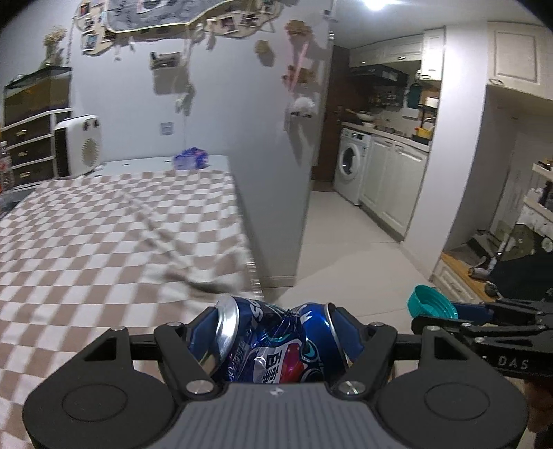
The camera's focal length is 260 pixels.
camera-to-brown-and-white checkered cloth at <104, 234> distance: 42.9 centimetres
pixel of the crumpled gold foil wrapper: No crumpled gold foil wrapper in view
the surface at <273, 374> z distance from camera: 11.3 centimetres
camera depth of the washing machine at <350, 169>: 281.7 centimetres
